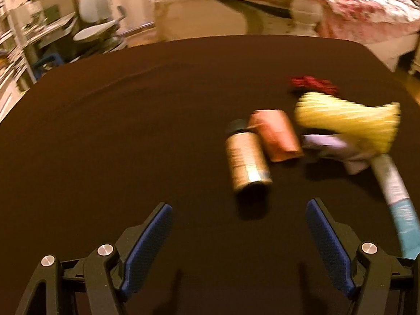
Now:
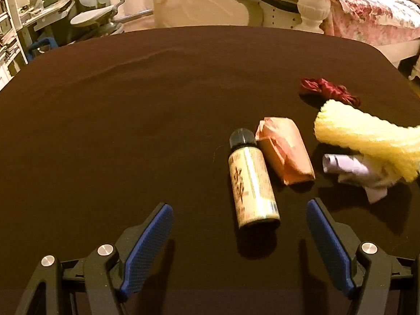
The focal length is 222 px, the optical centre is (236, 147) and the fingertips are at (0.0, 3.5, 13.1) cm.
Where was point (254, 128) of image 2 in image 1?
[247, 118]
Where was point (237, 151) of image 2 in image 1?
[232, 136]
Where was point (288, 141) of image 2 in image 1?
[277, 127]
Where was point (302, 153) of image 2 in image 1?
[290, 136]
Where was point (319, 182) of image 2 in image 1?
[306, 159]
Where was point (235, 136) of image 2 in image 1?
[231, 126]
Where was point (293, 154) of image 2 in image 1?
[282, 137]
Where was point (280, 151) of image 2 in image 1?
[270, 135]
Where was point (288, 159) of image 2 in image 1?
[277, 141]
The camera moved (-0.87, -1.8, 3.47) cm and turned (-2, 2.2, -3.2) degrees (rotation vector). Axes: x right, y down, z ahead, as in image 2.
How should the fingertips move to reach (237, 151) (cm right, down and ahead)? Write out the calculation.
Match in image 1: (232, 136)
Lens distortion: small
With the camera's turn undone = (232, 136) rotated by (2, -2.2, 3.2) degrees = (224, 128)
Disparity in y = 128 - 151 = -23 px
Pixels from centre = 128 - 147 = -19 px
Depth = (focal length * move down - pixels from centre * move ahead) / disparity = (222 * (-1.8) - (-19) * 3.47) / (-23) = (-399.6 - (-65.93)) / (-23) = -333.67 / (-23) = 14.5 cm
Right of the camera = (x - centre x) * depth / focal length = (237 - 236) * 14.5 / 222 = 0.1 cm
Down from the camera = (y - centre y) * depth / focal length = (151 - 147) * 14.5 / 222 = 0.3 cm
Offset = (right, down, depth) - fingertips = (0.1, 0.3, 14.5) - (0.0, 3.5, 13.1) = (0.1, -3.2, 1.4) cm
If I closed now, would that point be between the fingertips? no
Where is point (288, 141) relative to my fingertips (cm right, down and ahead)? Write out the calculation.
Match in image 1: (277, 127)
Lens distortion: small
With the camera's turn undone = (277, 127) rotated by (2, -2.2, 3.2) degrees = (270, 121)
Disparity in y = 121 - 141 = -20 px
Pixels from centre = 121 - 147 = -26 px
Depth = (focal length * move down - pixels from centre * move ahead) / disparity = (222 * (-1.8) - (-26) * 3.47) / (-20) = (-399.6 - (-90.22)) / (-20) = -309.38 / (-20) = 15.5 cm
Right of the camera = (x - centre x) * depth / focal length = (288 - 236) * 15.5 / 222 = 3.6 cm
Down from the camera = (y - centre y) * depth / focal length = (141 - 147) * 15.5 / 222 = -0.4 cm
Offset = (right, down, depth) - fingertips = (3.6, -0.4, 15.5) - (0.0, 3.5, 13.1) = (3.6, -3.9, 2.4) cm
If I closed now, would that point be between the fingertips? no
